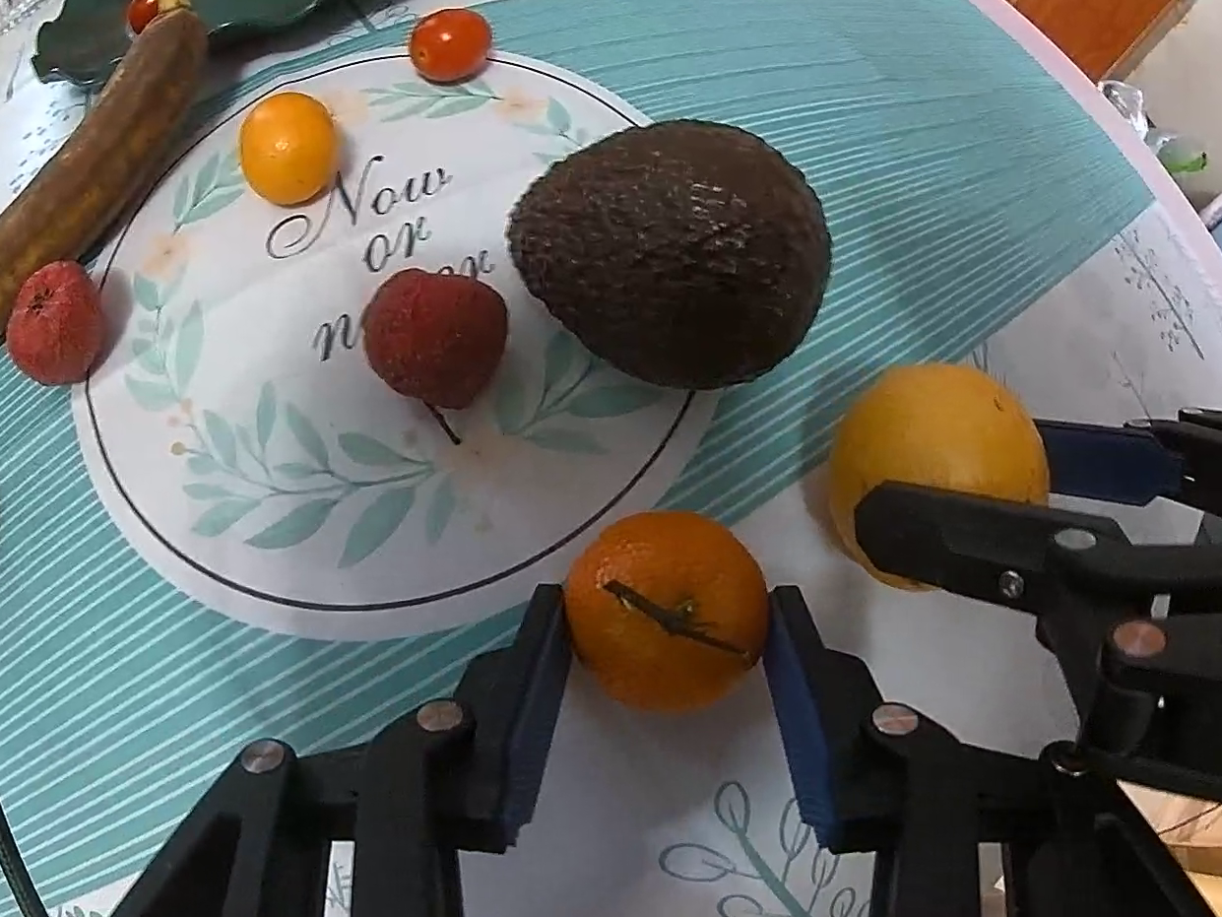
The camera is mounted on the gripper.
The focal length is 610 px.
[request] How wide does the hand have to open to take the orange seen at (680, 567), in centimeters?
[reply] roughly 3.8 centimeters
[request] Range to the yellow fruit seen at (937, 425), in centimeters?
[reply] roughly 11.4 centimeters
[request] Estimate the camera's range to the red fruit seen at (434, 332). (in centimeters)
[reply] roughly 11.6 centimeters
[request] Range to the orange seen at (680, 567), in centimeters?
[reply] roughly 10.9 centimeters
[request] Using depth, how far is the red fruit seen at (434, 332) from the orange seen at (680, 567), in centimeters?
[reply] roughly 6.8 centimeters
